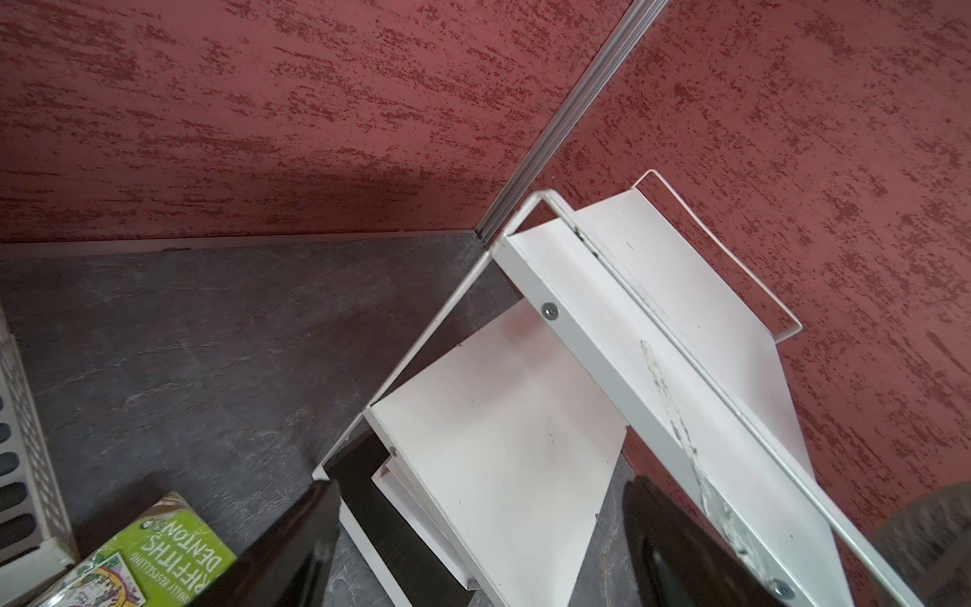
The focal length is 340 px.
Query: How far away is the green book from the hand's fingertips?
Result: 308 millimeters
